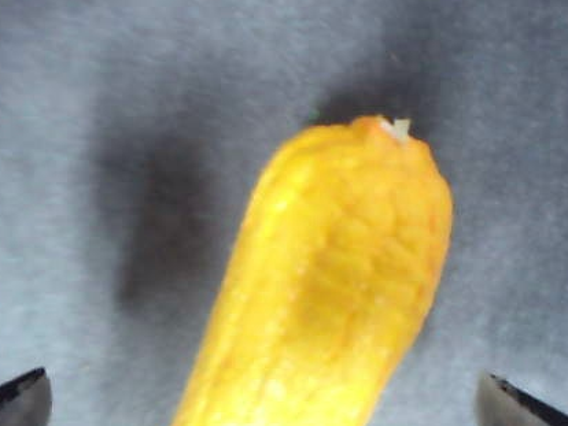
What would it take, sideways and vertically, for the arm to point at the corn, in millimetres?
Right by 2 millimetres, up by 9 millimetres.
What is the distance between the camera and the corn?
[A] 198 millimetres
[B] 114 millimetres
[B]
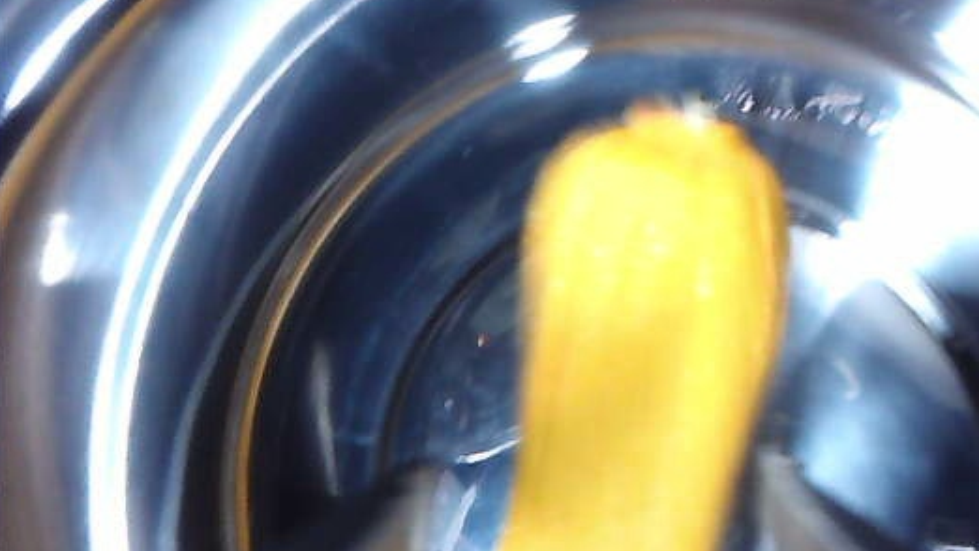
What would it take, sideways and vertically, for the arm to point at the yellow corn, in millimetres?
Right by 4 millimetres, up by 14 millimetres.
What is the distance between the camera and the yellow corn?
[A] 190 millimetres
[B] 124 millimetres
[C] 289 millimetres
[B]
